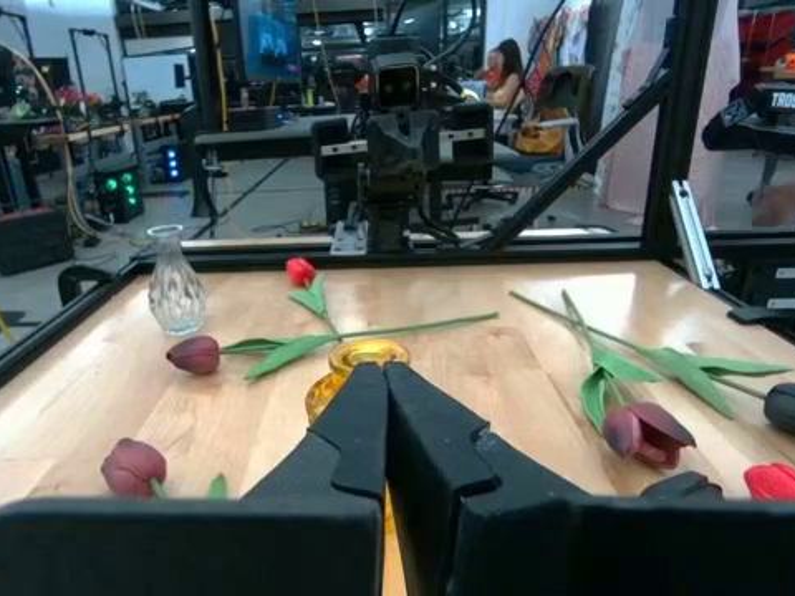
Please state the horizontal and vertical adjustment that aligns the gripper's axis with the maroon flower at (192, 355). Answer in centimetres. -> left 13.6 cm / down 15.3 cm
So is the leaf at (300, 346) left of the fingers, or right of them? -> left
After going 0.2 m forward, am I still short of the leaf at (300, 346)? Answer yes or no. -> yes
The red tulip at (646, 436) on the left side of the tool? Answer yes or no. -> no
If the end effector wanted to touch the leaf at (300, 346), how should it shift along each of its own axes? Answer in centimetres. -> left 4.3 cm / down 16.3 cm / forward 38.2 cm
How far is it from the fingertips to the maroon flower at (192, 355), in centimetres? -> about 39.6 cm
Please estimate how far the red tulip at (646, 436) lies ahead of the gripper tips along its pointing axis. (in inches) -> about 7.8 in
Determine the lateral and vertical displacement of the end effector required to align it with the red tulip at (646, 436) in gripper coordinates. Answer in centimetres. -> right 19.2 cm / down 14.2 cm
